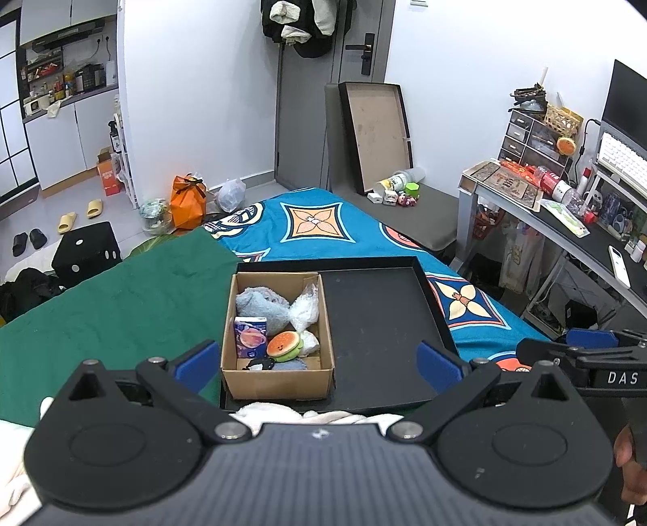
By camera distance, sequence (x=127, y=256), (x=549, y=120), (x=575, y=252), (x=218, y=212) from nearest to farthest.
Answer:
1. (x=575, y=252)
2. (x=549, y=120)
3. (x=127, y=256)
4. (x=218, y=212)

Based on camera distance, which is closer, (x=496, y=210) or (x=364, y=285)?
(x=364, y=285)

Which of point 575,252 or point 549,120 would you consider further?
point 549,120

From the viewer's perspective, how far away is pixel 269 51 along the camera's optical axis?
1.356 m

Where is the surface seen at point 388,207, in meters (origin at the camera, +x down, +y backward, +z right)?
(-0.205, -0.956, 0.230)

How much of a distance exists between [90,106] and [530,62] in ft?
8.867

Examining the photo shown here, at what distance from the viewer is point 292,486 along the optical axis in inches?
1.71

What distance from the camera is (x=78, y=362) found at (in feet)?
1.383

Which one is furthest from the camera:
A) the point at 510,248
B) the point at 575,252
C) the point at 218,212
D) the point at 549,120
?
the point at 218,212

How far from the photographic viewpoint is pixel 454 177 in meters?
1.044

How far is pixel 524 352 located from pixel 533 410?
0.407ft

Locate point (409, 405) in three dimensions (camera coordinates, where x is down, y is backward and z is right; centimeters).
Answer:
(20.3, -40.5, 13.6)

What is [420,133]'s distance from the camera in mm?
1072

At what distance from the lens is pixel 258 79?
4.739 ft

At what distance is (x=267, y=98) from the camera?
155.9cm

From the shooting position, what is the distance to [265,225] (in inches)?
30.25

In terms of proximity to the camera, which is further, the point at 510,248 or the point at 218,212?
the point at 218,212

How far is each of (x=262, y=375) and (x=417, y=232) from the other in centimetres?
65.8

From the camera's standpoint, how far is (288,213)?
82.3cm

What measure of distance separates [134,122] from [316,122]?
962 mm

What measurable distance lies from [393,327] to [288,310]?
20.0cm

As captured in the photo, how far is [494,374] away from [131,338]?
0.586 metres

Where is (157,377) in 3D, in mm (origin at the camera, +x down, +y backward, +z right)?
(32, -77, -48)
